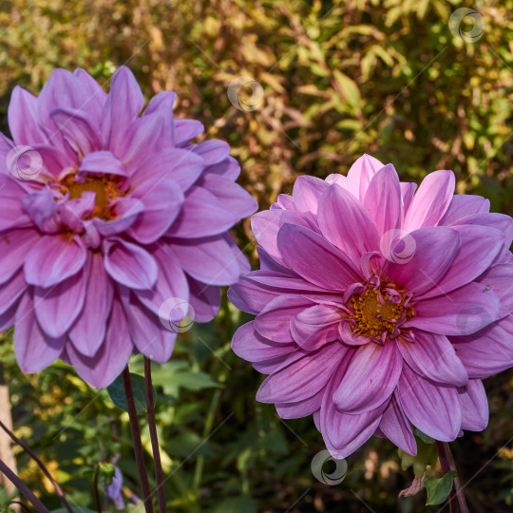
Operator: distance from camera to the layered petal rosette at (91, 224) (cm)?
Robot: 43.6 cm
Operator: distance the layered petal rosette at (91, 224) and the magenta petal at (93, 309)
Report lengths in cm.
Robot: 3.5 cm
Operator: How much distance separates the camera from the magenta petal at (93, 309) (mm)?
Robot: 438 mm
